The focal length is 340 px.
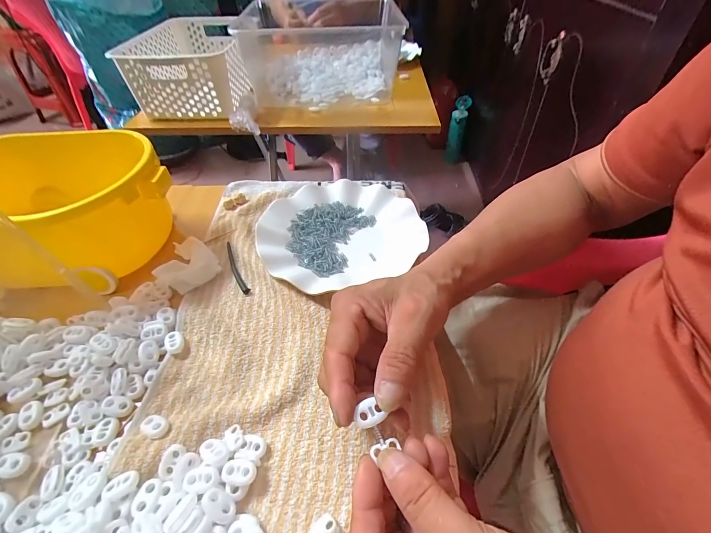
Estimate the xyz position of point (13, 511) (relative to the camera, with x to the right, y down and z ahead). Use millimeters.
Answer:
(-217, 155, 218)

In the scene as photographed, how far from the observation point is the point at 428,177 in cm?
143.3

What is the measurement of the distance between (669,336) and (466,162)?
4.472 feet

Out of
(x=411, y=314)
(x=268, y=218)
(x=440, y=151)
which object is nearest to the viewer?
(x=411, y=314)

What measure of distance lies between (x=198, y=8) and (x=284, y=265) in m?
1.419

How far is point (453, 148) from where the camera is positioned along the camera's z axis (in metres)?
1.516

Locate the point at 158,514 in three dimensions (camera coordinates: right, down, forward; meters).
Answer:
(-0.125, 0.156, 0.217)

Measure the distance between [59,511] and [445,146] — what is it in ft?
5.190

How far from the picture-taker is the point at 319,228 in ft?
1.318

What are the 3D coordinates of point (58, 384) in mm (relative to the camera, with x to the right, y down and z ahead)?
(-237, 94, 274)

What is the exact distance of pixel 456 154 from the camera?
59.80 inches

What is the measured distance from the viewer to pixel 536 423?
0.318m

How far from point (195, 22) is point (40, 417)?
834mm

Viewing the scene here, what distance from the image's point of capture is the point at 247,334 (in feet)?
1.038

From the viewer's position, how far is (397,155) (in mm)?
1429

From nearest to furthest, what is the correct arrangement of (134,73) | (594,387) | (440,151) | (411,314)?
(411,314)
(594,387)
(134,73)
(440,151)

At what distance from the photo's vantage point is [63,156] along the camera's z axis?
39.7cm

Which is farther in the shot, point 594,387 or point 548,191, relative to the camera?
point 548,191

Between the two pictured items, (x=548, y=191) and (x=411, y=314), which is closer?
(x=411, y=314)

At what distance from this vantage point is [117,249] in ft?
1.106

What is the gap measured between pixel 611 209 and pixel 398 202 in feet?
0.716

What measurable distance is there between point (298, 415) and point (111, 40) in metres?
1.338

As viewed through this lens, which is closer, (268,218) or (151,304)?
(151,304)
